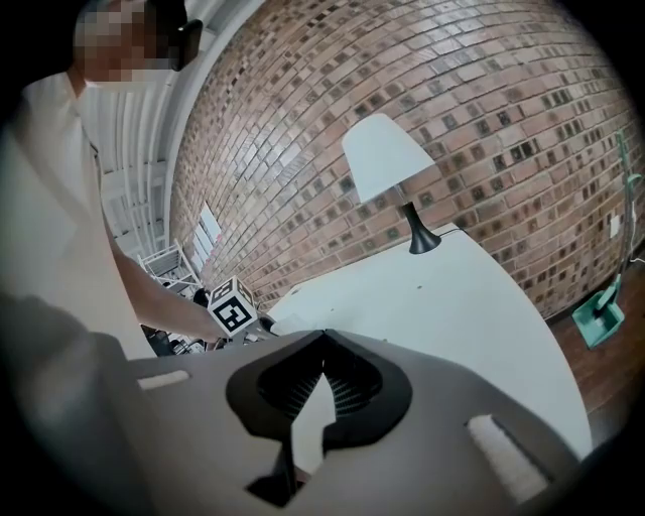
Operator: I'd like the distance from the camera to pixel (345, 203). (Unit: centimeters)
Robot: 55.6
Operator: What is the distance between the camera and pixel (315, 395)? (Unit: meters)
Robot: 0.175
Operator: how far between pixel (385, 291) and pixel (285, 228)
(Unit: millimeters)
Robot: 568
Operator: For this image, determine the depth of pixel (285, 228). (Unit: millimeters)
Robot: 734
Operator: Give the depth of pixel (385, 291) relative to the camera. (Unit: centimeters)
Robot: 32.6
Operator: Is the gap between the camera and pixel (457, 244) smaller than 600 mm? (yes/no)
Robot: yes
